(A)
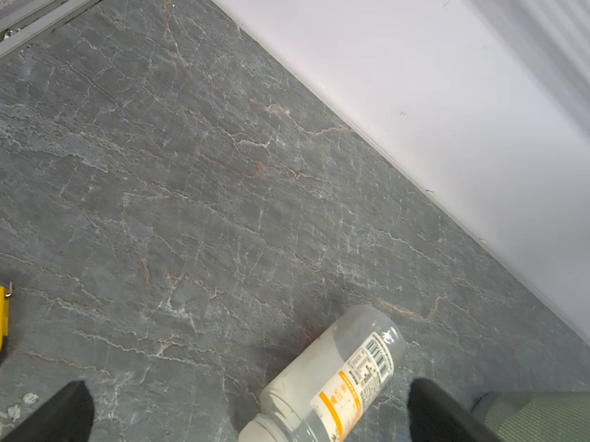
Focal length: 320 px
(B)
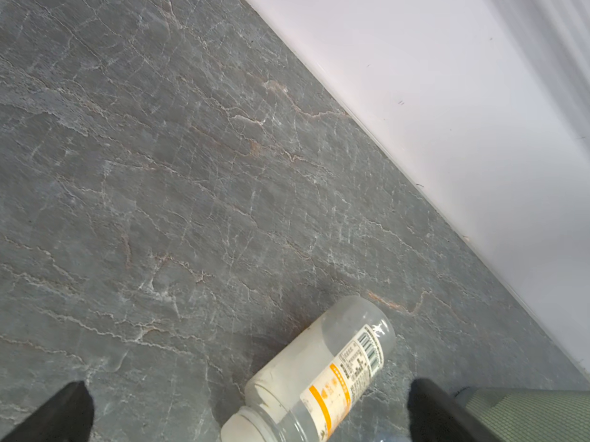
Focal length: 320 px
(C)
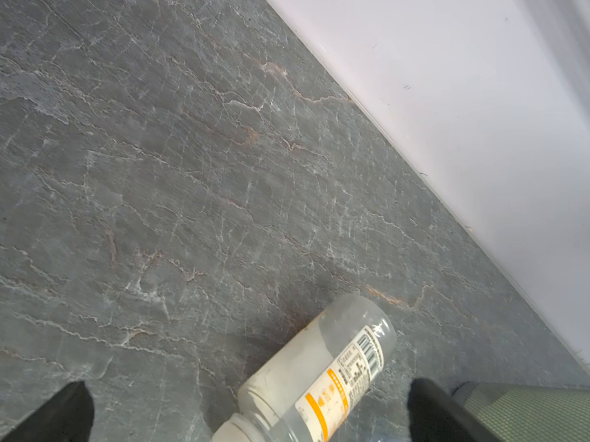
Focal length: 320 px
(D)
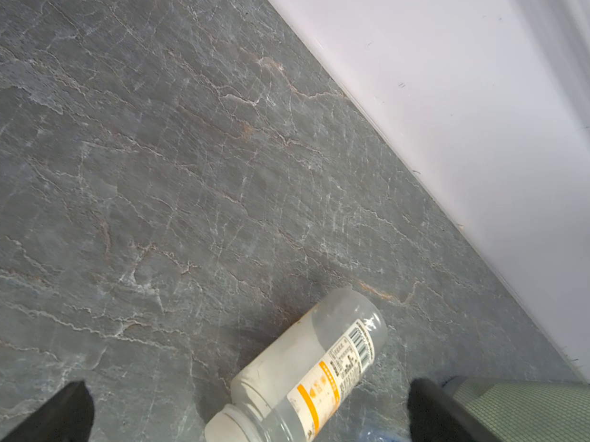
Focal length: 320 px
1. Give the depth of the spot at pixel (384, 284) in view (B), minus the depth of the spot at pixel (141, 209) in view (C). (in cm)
17.0 cm
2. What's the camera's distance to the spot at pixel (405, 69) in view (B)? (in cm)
42.0 cm
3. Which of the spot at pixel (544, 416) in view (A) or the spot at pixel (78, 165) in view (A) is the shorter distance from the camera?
the spot at pixel (78, 165) in view (A)
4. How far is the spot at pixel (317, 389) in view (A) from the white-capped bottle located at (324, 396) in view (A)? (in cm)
0.6 cm
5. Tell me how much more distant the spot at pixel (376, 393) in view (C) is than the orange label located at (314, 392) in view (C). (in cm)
11.4 cm
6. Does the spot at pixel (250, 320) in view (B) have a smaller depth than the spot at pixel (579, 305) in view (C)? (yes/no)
yes
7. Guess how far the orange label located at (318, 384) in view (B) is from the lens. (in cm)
21.6 cm
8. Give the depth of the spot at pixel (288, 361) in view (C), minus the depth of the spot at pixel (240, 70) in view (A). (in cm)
-15.2 cm
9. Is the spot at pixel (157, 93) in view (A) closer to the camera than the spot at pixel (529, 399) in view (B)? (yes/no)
yes
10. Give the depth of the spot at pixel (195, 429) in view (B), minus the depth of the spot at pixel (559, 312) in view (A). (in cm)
-40.0 cm
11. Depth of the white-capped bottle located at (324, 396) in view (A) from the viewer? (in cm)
22.5 cm
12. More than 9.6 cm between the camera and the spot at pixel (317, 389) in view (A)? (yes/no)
yes
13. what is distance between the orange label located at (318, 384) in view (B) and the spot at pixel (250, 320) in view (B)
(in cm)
7.1 cm
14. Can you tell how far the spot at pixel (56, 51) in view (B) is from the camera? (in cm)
21.1 cm
